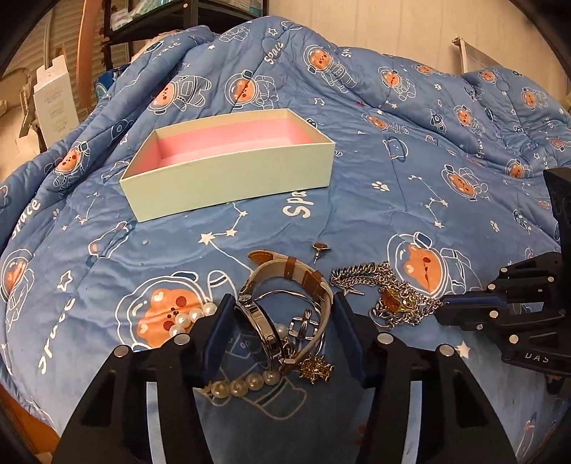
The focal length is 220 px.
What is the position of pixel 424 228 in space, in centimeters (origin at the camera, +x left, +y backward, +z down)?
(-14.5, -19.5, -1.2)

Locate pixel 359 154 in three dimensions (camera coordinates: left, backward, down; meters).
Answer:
(-0.109, -0.291, -0.126)

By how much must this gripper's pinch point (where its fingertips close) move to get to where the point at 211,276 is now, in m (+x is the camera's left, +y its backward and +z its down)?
(0.050, -0.011, -0.010)

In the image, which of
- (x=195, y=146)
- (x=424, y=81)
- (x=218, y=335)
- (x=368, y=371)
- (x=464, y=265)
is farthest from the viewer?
(x=424, y=81)

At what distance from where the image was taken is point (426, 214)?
0.212 m

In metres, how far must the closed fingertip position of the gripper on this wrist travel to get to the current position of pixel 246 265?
0.038

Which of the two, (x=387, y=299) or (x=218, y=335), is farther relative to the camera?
(x=387, y=299)

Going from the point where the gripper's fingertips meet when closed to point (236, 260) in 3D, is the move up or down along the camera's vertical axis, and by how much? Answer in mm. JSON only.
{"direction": "up", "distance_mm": 20}

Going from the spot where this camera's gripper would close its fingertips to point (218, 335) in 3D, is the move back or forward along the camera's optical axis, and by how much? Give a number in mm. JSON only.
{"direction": "back", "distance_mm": 47}

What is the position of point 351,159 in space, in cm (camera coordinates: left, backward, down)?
(-9.1, -27.8, -11.2)

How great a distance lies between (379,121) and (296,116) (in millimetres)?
280

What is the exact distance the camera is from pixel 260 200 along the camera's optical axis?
0.202 metres

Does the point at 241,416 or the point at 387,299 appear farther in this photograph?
the point at 387,299

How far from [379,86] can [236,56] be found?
1.077 ft

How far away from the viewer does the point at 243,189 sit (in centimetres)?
19.4

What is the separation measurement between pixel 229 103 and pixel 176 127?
13.2cm

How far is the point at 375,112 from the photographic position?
42.9 centimetres

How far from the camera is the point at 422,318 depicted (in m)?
0.127

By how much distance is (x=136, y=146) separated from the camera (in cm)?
28.6

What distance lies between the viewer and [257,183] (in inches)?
7.62

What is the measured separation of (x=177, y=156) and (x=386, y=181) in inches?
11.43

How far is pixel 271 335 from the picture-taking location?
0.314ft

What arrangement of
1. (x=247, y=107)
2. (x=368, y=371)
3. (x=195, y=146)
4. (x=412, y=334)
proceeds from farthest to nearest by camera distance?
(x=247, y=107) > (x=195, y=146) > (x=412, y=334) > (x=368, y=371)

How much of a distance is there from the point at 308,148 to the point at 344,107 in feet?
1.077

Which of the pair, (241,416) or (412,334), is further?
(412,334)

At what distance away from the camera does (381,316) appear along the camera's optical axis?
129mm

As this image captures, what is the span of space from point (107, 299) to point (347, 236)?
0.647 ft
